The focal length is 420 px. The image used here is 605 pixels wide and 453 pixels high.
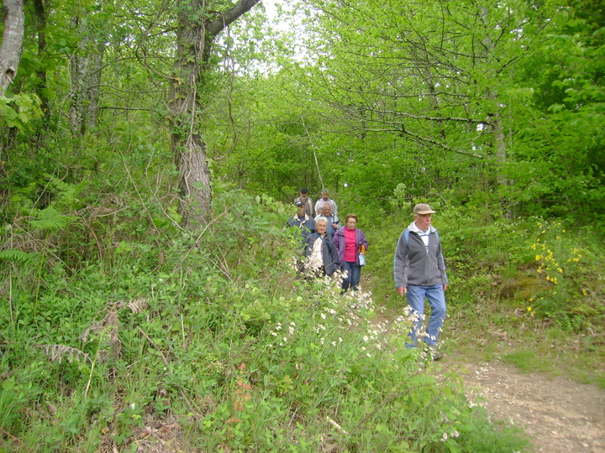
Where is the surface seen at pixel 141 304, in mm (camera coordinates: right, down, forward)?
(-1542, 753, 4043)

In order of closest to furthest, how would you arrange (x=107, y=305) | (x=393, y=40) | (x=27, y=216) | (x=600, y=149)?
1. (x=107, y=305)
2. (x=27, y=216)
3. (x=600, y=149)
4. (x=393, y=40)

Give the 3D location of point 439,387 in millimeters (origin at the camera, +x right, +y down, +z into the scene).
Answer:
(1224, 1450, 3783)

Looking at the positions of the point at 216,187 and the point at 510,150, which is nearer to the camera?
the point at 216,187

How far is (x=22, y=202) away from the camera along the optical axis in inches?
195

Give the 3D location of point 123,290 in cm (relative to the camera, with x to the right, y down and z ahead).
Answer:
(-180, 64, 422)

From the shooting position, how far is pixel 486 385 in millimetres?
5336

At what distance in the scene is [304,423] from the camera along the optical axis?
11.7 feet

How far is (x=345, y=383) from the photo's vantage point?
12.8 feet

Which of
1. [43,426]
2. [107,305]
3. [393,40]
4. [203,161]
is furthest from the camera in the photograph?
[393,40]

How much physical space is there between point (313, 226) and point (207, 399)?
7.12 metres

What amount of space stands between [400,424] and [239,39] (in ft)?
18.5

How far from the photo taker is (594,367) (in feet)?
17.6

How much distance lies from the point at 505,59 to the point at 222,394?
775 cm

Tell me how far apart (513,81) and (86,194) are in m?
7.40

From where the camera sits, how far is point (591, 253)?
6.42 m

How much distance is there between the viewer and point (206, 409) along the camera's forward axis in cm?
341

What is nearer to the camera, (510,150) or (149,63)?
(149,63)

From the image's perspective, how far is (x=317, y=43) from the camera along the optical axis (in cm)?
1614

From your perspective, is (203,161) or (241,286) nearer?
(241,286)

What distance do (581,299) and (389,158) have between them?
7.04 m

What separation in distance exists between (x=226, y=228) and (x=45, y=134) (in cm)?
281

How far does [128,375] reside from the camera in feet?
11.4
